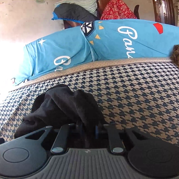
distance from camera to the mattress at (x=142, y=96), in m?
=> 0.241 m
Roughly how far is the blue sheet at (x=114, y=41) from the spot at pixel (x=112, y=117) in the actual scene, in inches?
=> 11.4 in
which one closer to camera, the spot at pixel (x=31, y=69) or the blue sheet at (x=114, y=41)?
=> the blue sheet at (x=114, y=41)
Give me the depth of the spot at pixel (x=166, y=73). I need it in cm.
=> 28.2 cm
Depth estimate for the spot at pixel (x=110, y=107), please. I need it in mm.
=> 239 mm
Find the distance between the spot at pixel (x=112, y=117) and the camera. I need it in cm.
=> 21.9 cm
